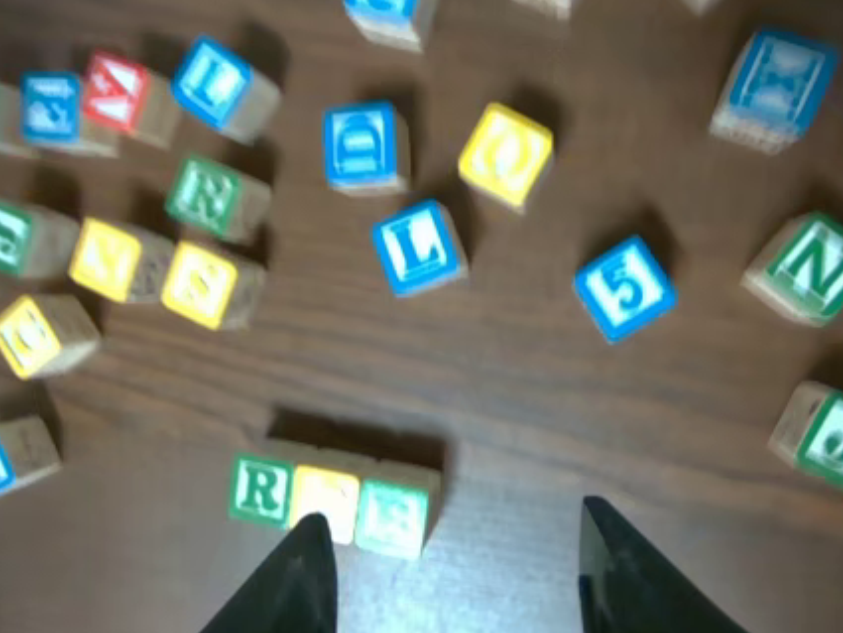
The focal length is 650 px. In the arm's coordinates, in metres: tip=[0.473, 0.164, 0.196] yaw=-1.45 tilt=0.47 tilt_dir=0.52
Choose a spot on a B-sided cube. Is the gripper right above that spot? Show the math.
B-sided cube: pixel (782, 76)
Spot straight below the gripper: (527, 401)
Offset right in the image ~ 0.096 m
Offset up in the image ~ 0.126 m
Image right, in the arm's axes = (cos(yaw), sin(yaw)) = (cos(-1.45), sin(-1.45)) = (0.121, -0.993)
Image up, in the arm's axes = (-sin(yaw), cos(yaw)) = (0.993, 0.121)
Move = offset right * image right + offset up * image up = 0.096 * (0.121, -0.993) + 0.126 * (0.993, 0.121) = (0.137, -0.080) m
Goal = tip + move = (0.473, 0.164) + (0.137, -0.080) = (0.610, 0.084) m
Distance to move = sqrt(0.137**2 + (-0.080)**2) = 0.159 m
Lined up (within 0.02 m)? 0.159 >= 0.02, so no
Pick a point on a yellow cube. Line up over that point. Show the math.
Yellow cube: pixel (508, 153)
Spot straight below the gripper: (527, 401)
Offset right in the image ~ -0.005 m
Offset up in the image ~ 0.102 m
Image right, in the arm's axes = (cos(yaw), sin(yaw)) = (cos(-1.45), sin(-1.45)) = (0.121, -0.993)
Image up, in the arm's axes = (-sin(yaw), cos(yaw)) = (0.993, 0.121)
Move = offset right * image right + offset up * image up = -0.005 * (0.121, -0.993) + 0.102 * (0.993, 0.121) = (0.101, 0.017) m
Goal = tip + move = (0.473, 0.164) + (0.101, 0.017) = (0.574, 0.181) m
Distance to move = sqrt(0.101**2 + 0.017**2) = 0.102 m
Lined up before the move (within 0.02 m)? 0.102 >= 0.02, so no
